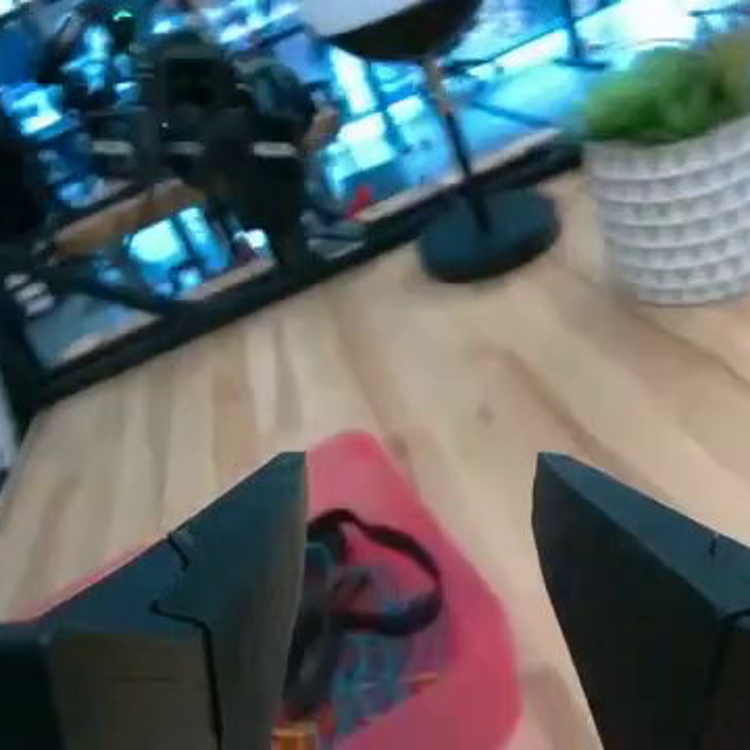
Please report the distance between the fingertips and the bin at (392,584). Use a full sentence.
The bin at (392,584) lies roughly 294 mm from the fingertips.
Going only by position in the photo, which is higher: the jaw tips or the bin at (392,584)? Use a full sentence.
In the photo, the jaw tips appear higher than the bin at (392,584).
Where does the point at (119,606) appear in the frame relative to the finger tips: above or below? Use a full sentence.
The point at (119,606) appears below the finger tips in the frame.
